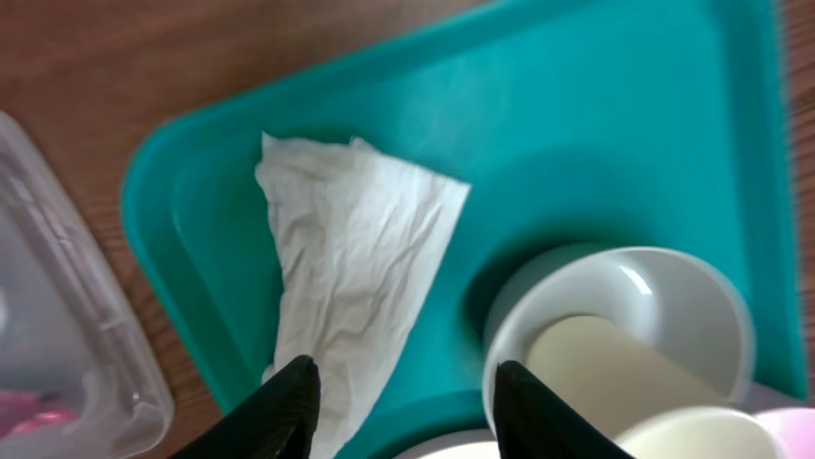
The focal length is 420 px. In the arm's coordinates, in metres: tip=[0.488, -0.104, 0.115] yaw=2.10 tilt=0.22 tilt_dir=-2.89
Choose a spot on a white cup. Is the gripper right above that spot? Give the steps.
White cup: pixel (706, 432)
Going straight down, the gripper lands at: (395, 257)
Offset right in the image ≈ 0.108 m
Offset up in the image ≈ -0.047 m
Image right, in the arm's axes = (cos(yaw), sin(yaw)) = (cos(2.10), sin(2.10)) = (-0.505, 0.863)
Image up, in the arm's axes = (-sin(yaw), cos(yaw)) = (-0.863, -0.505)
Move = offset right × image right + offset up × image up = 0.108 × (-0.505, 0.863) + (-0.047) × (-0.863, -0.505) = (-0.014, 0.117) m
New position = tip + move = (0.488, -0.104) + (-0.014, 0.117) = (0.474, 0.013) m
Length of the move = √((-0.014)² + 0.117²) = 0.118 m
Lined up (within 0.02 m)? 0.118 ≥ 0.02, so no
